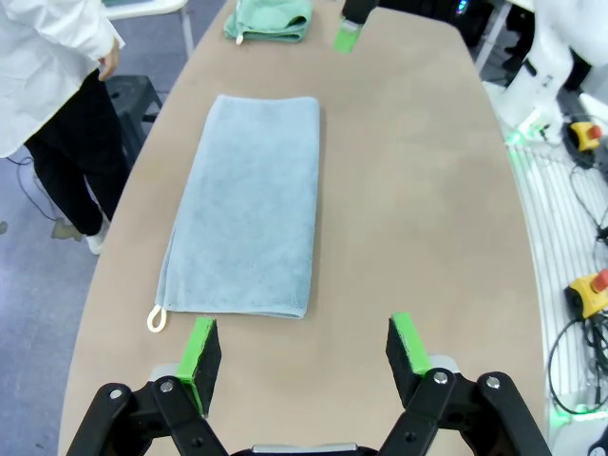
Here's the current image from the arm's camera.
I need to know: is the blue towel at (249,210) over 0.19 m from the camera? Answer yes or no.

yes

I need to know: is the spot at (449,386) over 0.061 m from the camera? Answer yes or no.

yes

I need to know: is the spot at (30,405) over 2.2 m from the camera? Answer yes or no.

no

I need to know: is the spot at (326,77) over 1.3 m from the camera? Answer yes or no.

no

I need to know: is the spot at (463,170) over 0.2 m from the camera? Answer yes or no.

yes

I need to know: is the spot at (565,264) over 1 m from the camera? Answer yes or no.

no

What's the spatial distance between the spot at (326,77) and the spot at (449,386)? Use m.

0.58

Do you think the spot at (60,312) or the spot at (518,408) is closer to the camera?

spot at (518,408)

